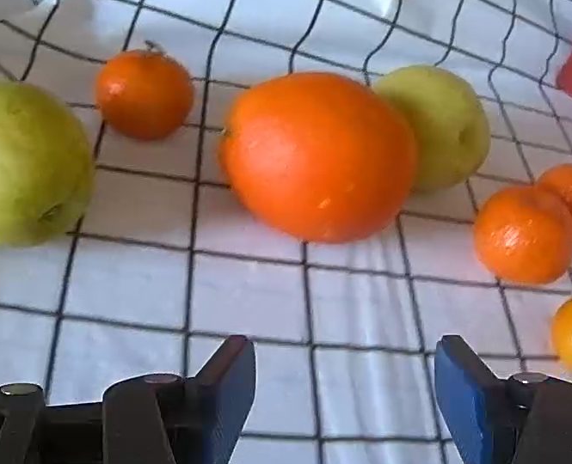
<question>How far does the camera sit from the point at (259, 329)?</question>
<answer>24.4 cm.</answer>
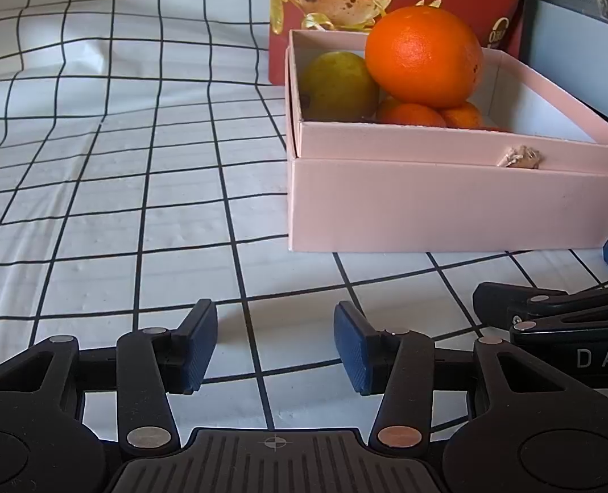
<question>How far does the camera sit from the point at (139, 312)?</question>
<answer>17.3 cm.</answer>
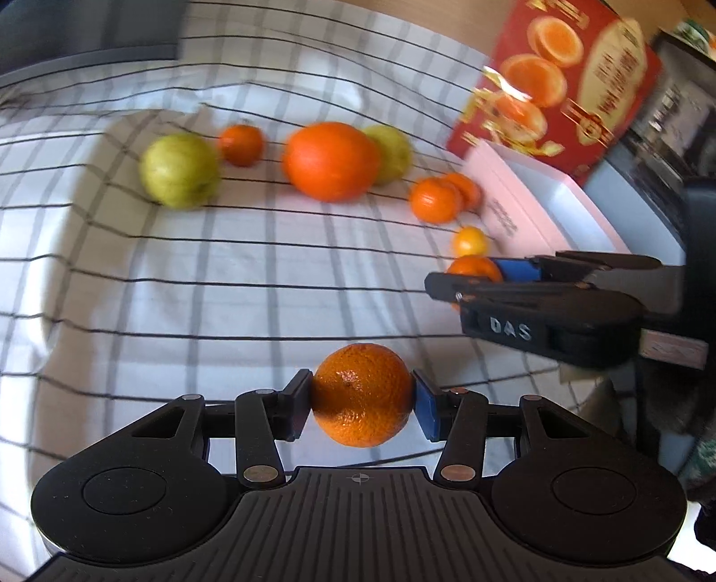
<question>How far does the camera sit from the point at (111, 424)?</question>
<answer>12.8 cm.</answer>
